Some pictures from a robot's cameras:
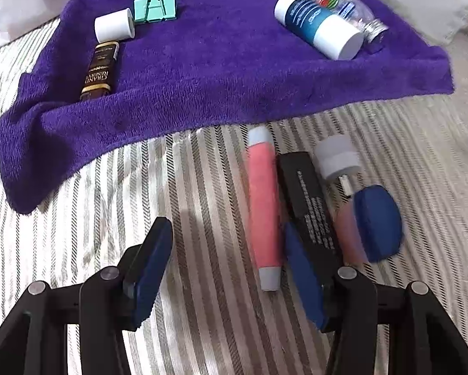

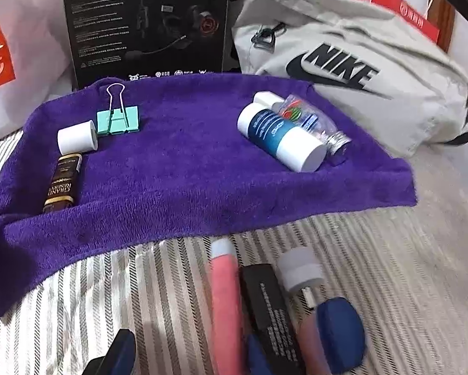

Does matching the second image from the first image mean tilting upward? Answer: yes
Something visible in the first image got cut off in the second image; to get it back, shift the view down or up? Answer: down
